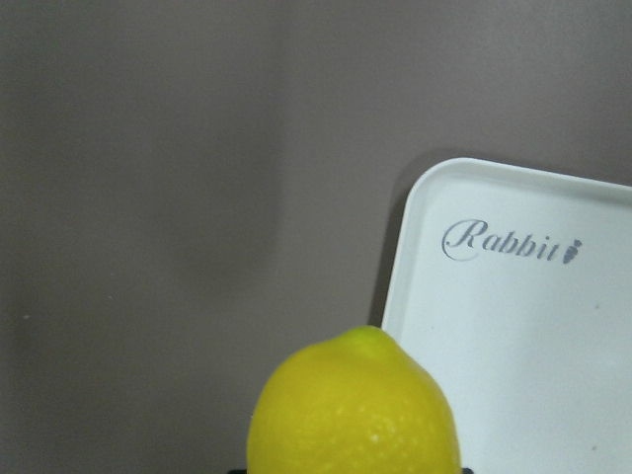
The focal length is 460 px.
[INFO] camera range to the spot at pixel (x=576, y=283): 294 mm
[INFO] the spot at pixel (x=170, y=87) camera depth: 283 mm
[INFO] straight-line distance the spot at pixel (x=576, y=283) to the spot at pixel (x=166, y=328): 264 mm
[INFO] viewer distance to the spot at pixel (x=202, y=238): 289 mm
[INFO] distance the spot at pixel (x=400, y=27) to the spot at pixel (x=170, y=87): 147 mm
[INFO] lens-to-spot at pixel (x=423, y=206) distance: 289 mm
